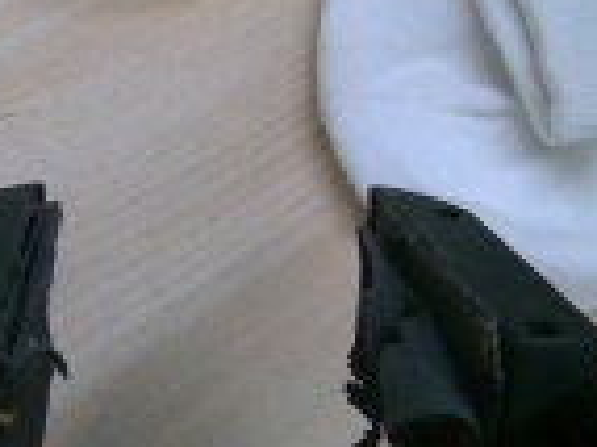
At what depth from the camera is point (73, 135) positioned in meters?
0.143

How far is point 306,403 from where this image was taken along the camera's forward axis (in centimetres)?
13.3

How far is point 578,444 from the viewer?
0.072 metres

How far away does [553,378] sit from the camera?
7.2 centimetres

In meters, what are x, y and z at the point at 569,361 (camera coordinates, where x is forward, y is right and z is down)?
(0.072, 0.019, 0.010)

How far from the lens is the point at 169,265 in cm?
13.7

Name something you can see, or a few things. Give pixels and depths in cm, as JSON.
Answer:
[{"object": "white socks", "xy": [536, 73], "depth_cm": 16.4}]

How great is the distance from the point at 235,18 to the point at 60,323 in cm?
6.9

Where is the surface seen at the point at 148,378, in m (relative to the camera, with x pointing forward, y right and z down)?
(0.127, -0.022, 0.022)

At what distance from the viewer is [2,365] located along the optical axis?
0.072 metres

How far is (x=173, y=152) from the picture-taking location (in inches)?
5.81

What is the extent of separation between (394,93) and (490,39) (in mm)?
22

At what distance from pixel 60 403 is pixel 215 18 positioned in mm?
77

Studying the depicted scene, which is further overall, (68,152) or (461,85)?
(461,85)

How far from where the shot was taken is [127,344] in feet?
0.423
